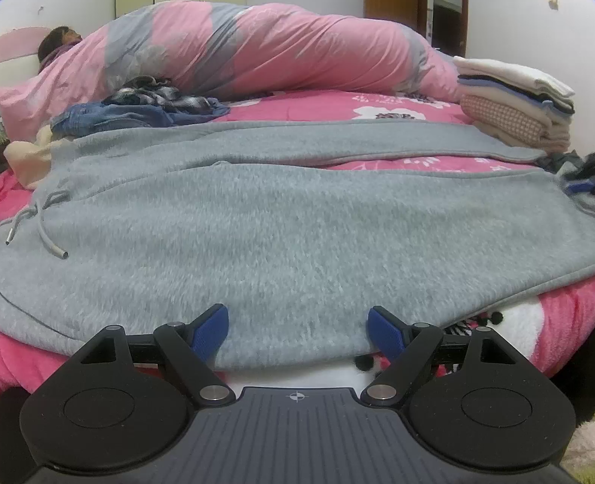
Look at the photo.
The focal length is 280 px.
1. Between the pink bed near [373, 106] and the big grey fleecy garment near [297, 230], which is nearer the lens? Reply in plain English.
Out of the big grey fleecy garment near [297, 230] and the pink bed near [373, 106], closest to the camera is the big grey fleecy garment.
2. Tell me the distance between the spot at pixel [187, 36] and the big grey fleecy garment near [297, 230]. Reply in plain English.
The real-world distance between the spot at pixel [187, 36] and the big grey fleecy garment near [297, 230] is approximately 25.7 inches.
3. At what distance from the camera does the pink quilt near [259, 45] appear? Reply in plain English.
Along the camera's viewing axis, the pink quilt near [259, 45] is 23.3 inches out.
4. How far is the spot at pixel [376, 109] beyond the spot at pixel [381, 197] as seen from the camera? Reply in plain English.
The spot at pixel [376, 109] is farther from the camera than the spot at pixel [381, 197] by 15.2 inches.
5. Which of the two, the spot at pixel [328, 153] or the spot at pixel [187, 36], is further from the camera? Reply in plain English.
Between the spot at pixel [328, 153] and the spot at pixel [187, 36], the greater distance from the camera belongs to the spot at pixel [187, 36].
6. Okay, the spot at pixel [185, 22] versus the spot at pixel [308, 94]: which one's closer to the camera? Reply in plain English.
In the comparison between the spot at pixel [185, 22] and the spot at pixel [308, 94], the closer to the camera is the spot at pixel [185, 22].
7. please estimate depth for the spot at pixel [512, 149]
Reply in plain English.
Along the camera's viewing axis, the spot at pixel [512, 149] is 18.2 inches out.
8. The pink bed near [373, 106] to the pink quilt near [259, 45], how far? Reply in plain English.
The vector from the pink bed near [373, 106] to the pink quilt near [259, 45] has a length of 13.2 inches.
